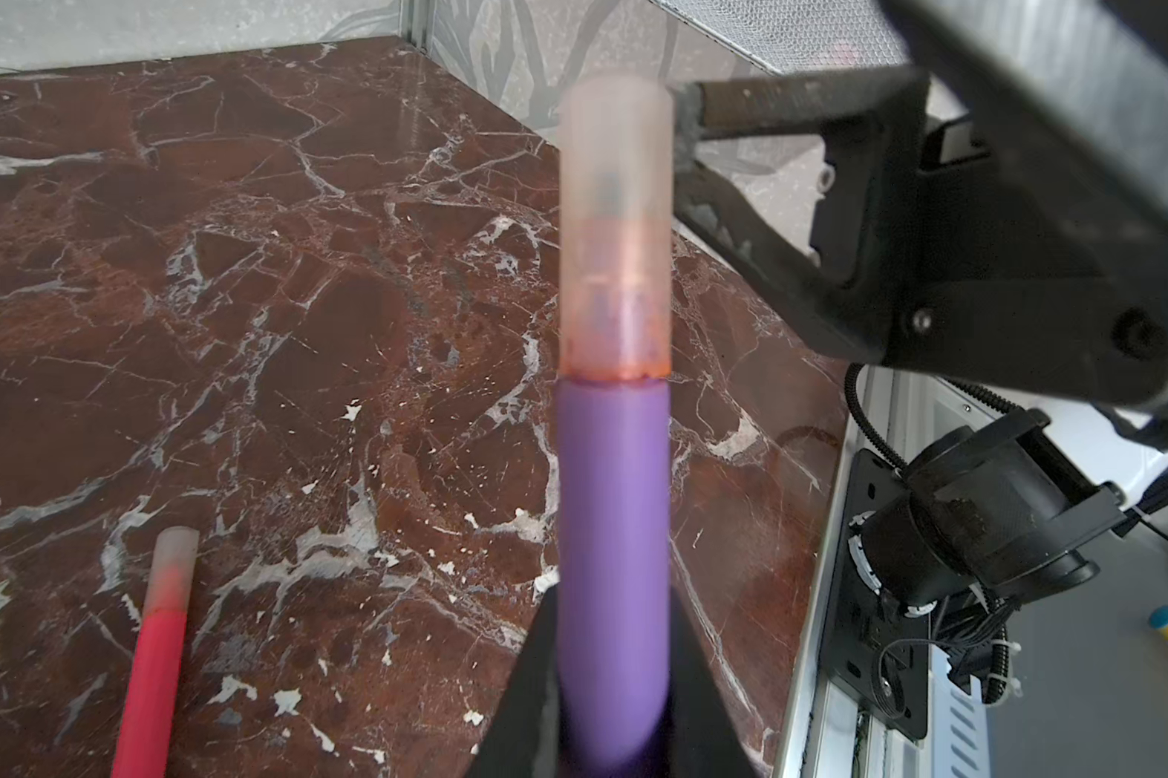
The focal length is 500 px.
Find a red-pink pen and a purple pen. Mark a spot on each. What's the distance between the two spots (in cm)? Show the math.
Red-pink pen: pixel (145, 711), depth ≈ 19.4 cm
Purple pen: pixel (600, 157), depth ≈ 6.0 cm
Gap in the image plane ≈ 24.0 cm
Depth gap = 19.4 − 6.0 = 13.4 cm
Total distance = √(gap in the image plane² + depth gap²) = √(24.0² + 13.4²) = 27.5 cm
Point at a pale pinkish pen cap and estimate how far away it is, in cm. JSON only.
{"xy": [174, 553], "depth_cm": 22.9}
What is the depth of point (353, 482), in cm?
28.7
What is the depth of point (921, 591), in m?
0.336
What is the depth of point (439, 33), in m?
0.725
